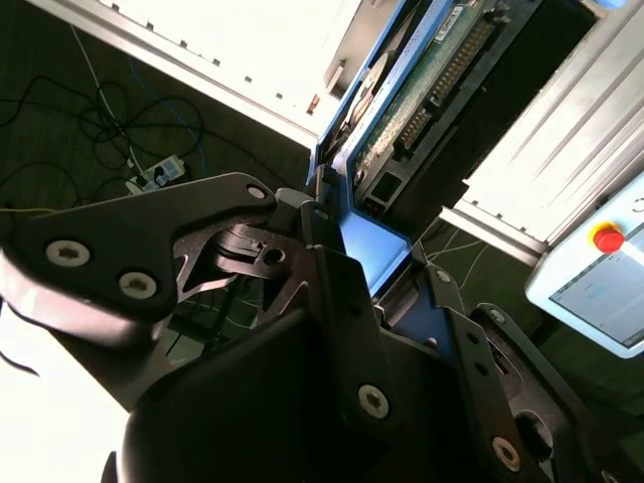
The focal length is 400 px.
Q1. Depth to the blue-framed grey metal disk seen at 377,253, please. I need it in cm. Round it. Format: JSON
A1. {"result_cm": 13}

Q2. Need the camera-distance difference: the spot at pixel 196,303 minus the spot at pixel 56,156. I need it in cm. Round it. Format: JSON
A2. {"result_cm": 27}

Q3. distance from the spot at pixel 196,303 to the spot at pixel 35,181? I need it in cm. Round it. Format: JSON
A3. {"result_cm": 75}

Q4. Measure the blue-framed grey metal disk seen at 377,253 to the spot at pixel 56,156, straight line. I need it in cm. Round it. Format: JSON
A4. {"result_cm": 162}

